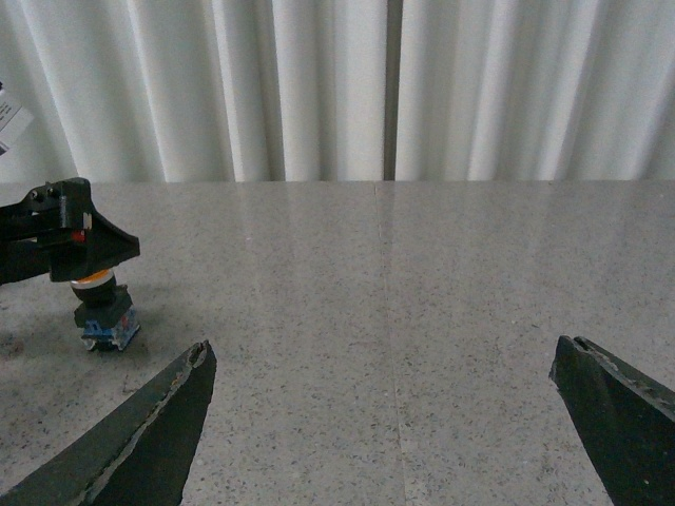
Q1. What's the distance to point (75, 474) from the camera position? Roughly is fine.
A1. Approximately 60 millimetres

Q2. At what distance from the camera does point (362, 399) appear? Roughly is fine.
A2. Approximately 293 millimetres

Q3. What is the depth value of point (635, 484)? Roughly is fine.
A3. Approximately 77 millimetres

